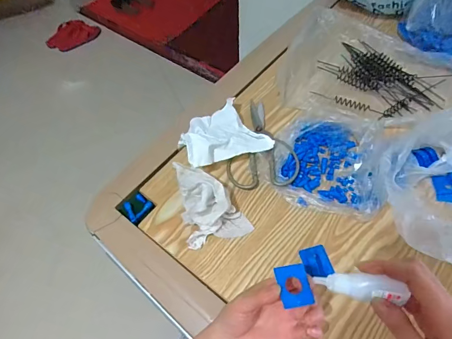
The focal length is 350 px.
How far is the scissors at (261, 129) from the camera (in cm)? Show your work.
Edge pixels: (252, 100), (252, 189)
Physical size across the view ~ 14.1 cm
Size in the image = 189 - 100 = 89 px
Depth = focal length * physical size / size in the image = 350 * 14.1 / 89 = 55.4 cm
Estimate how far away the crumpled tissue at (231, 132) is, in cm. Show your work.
Edge pixels: (178, 144), (274, 141)
Physical size across the view ~ 15.2 cm
Size in the image = sqrt((274 - 178)**2 + (144 - 141)**2) = 96 px
Depth = focal length * physical size / size in the image = 350 * 15.2 / 96 = 55.4 cm
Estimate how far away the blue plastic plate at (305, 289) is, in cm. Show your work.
Edge pixels: (288, 265), (299, 307)
Physical size across the view ~ 4.4 cm
Size in the image = sqrt((299 - 288)**2 + (307 - 265)**2) = 43 px
Depth = focal length * physical size / size in the image = 350 * 4.4 / 43 = 35.8 cm
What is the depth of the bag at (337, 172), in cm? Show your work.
Edge pixels: (275, 163), (378, 163)
Physical size across the view ~ 15.6 cm
Size in the image = 378 - 275 = 103 px
Depth = focal length * physical size / size in the image = 350 * 15.6 / 103 = 53.0 cm
